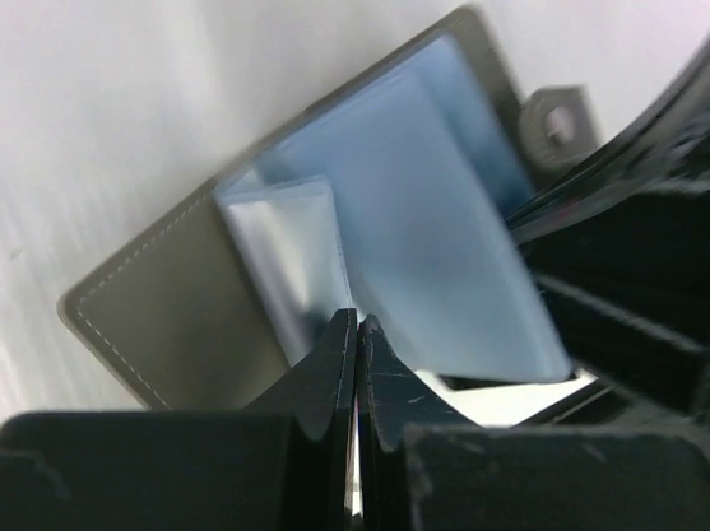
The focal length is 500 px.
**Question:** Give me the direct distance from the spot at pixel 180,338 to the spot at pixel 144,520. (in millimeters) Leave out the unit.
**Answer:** 134

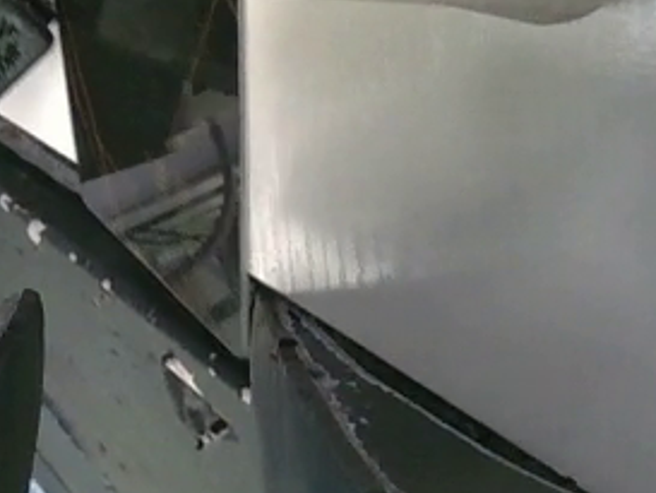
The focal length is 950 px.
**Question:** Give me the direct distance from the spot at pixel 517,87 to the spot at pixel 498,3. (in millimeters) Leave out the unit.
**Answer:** 11

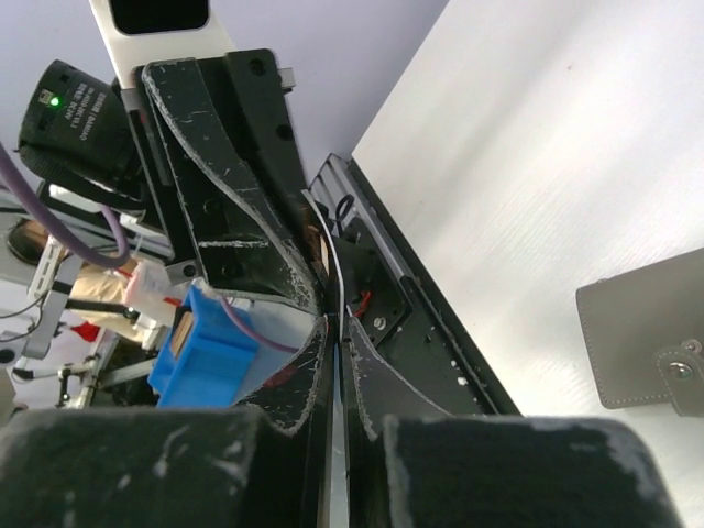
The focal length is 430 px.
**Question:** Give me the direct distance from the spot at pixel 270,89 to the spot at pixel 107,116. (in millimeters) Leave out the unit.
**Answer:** 106

